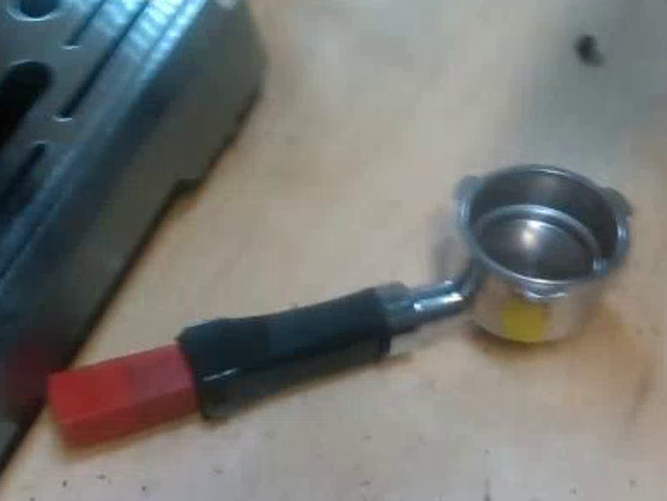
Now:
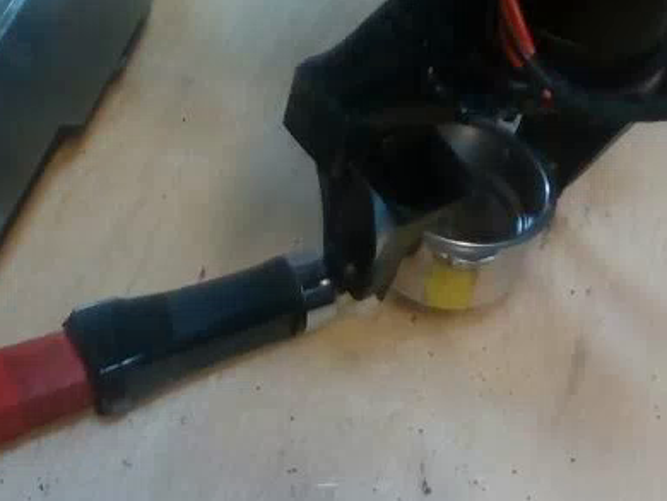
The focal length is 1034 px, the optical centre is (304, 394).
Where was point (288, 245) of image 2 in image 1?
[377, 278]
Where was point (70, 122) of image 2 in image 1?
[188, 176]
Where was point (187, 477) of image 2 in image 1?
[271, 485]
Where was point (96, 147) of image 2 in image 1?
[209, 200]
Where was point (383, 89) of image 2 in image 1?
moved
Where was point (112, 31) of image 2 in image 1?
[226, 100]
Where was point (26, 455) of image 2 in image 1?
[133, 460]
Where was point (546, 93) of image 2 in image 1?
moved
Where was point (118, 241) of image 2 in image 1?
[223, 280]
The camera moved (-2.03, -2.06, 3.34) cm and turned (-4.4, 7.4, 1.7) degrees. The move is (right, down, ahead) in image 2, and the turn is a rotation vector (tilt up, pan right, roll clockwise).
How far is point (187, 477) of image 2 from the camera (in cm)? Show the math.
Match in image 1: (271, 485)
Lens distortion: small
Corrected for the turn = (271, 485) rotated by (4.4, -7.4, -1.7) degrees = (138, 409)
Disparity in y = 409 - 477 = -68 px
Pixels from centre = 409 - 394 = 15 px
Depth = (focal length · move down - pixels from centre · move ahead) / disparity = (1034 · (-2.06) - 15 · 3.34) / (-68) = (-2130.04 - 50.1) / (-68) = -2180.14 / (-68) = 32.1 cm
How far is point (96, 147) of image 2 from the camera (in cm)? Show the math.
Match in image 1: (209, 200)
Lens distortion: small
Corrected for the turn = (209, 200) rotated by (4.4, -7.4, -1.7) degrees = (62, 116)
Disparity in x = 62 - 96 = -34 px
Pixels from centre = 62 - 304 = -242 px
Depth = (focal length · move right - pixels from centre · move ahead) / disparity = (1034 · (-2.03) - (-242) · 3.34) / (-34) = (-2099.02 - (-808.28)) / (-34) = -1290.74 / (-34) = 38.0 cm
